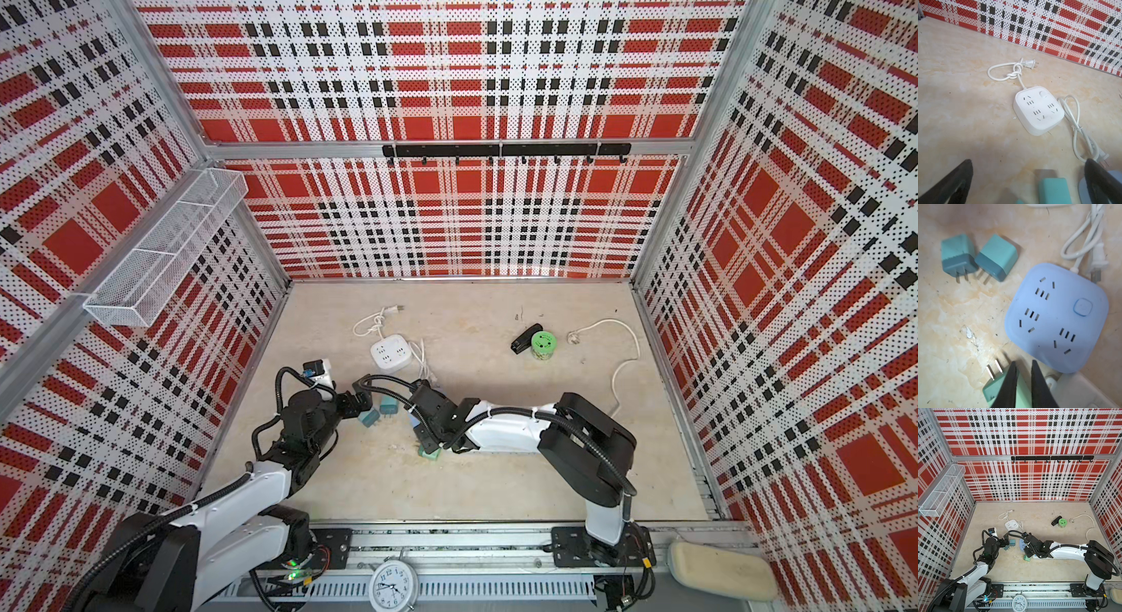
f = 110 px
What is the fingertip distance to the teal plug @ (1052, 187)?
a. 6.2 cm
b. 3.6 cm
c. 10.6 cm
d. 2.1 cm

c

